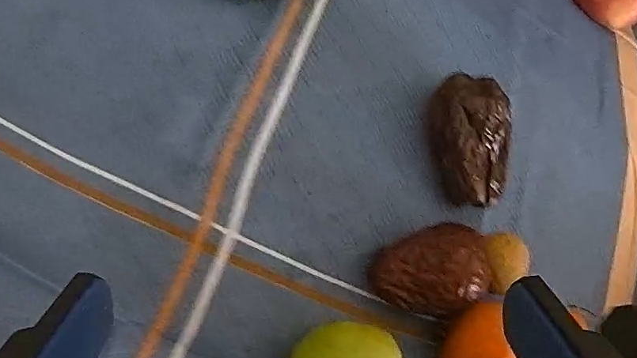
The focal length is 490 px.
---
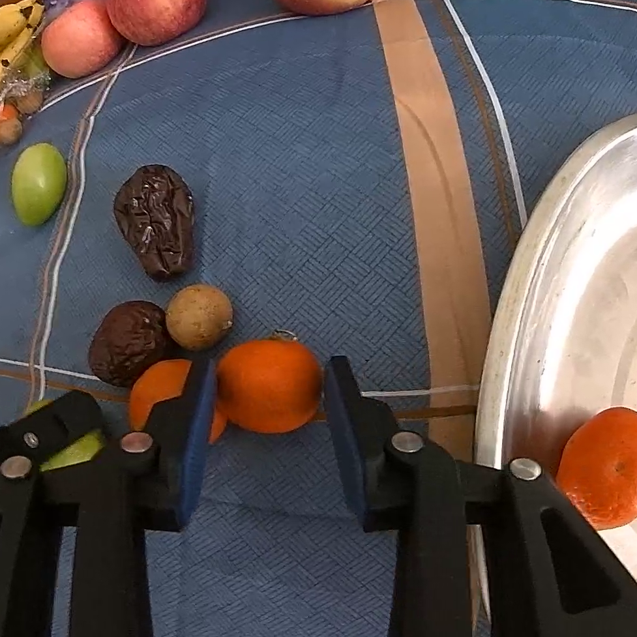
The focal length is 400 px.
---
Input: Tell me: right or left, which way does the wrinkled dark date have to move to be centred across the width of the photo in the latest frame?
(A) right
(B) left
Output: (A)
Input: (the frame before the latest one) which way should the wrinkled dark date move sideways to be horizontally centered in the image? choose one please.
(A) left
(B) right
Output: (A)
